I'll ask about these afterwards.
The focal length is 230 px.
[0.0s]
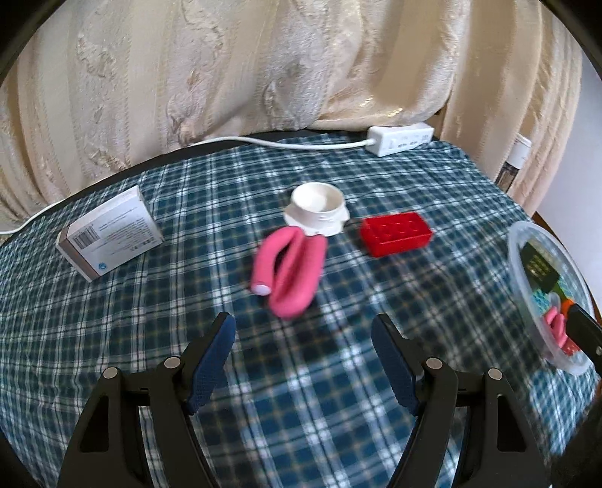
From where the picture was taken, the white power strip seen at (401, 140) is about 33 cm away.
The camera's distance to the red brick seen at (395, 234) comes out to 19 cm.
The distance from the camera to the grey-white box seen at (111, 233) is 15 cm.
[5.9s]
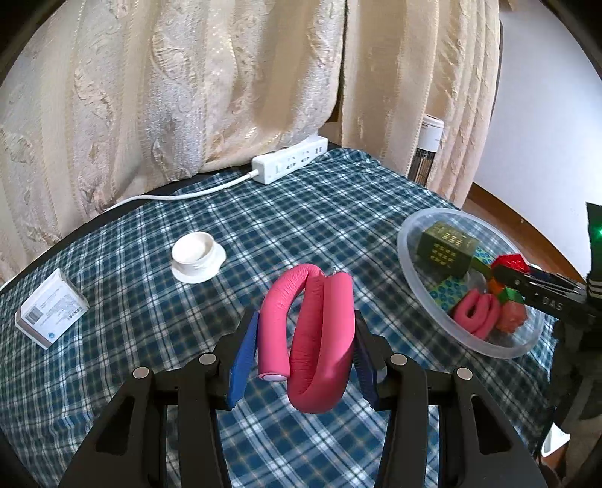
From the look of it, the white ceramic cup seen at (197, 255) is 23 cm from the camera.
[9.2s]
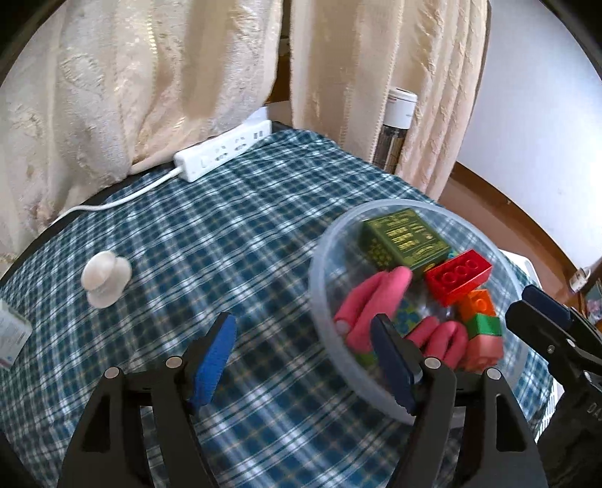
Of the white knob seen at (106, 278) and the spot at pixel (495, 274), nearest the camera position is the white knob seen at (106, 278).
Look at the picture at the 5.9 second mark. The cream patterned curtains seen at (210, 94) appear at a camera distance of 27 cm.
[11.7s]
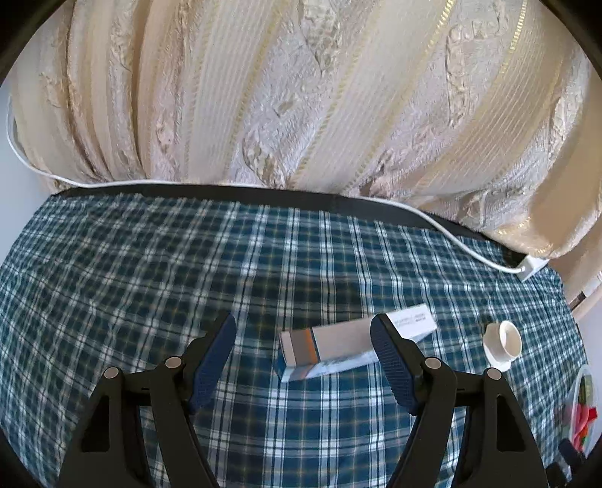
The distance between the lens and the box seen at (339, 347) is 12 cm.
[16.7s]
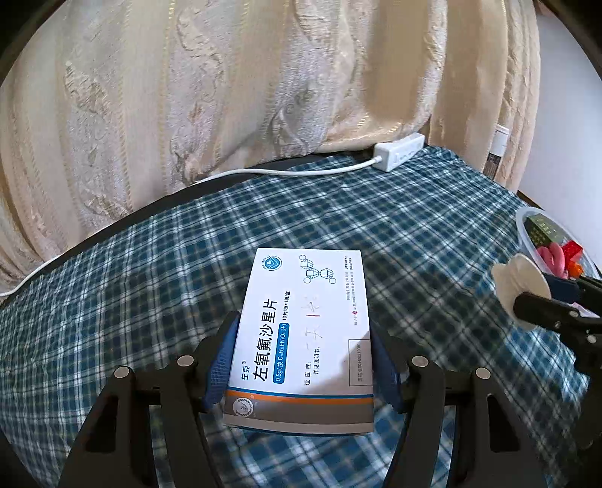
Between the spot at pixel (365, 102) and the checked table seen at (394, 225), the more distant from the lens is the spot at pixel (365, 102).
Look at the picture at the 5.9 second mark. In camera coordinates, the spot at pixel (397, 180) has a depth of 40 cm.
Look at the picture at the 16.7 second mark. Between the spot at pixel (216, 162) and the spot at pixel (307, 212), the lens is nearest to the spot at pixel (307, 212).
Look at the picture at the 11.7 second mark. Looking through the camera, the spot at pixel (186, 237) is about 23 cm away.
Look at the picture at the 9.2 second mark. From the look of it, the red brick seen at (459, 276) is 17 cm from the camera.
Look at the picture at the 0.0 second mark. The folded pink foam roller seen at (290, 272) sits 16 cm from the camera.
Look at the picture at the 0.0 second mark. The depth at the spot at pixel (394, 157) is 33 cm.
